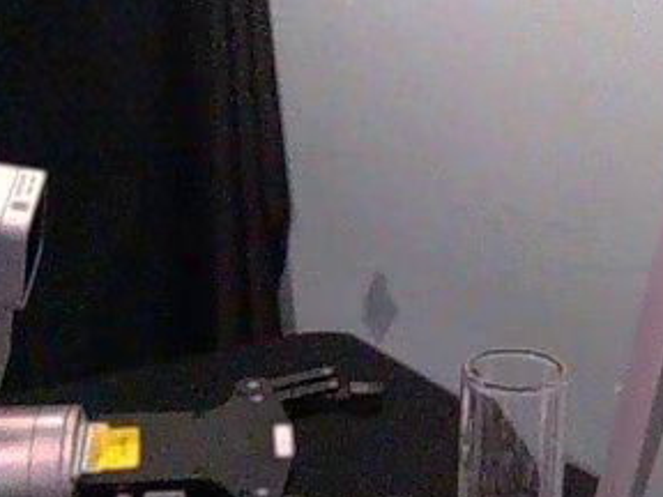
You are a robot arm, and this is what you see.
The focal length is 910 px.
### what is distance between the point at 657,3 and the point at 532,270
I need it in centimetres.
23.6 centimeters

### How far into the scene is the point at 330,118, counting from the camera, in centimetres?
95.0 centimeters

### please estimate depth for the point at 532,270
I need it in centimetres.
70.1 centimeters

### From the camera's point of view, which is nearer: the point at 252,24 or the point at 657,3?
the point at 657,3

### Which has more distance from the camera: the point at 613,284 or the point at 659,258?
the point at 613,284

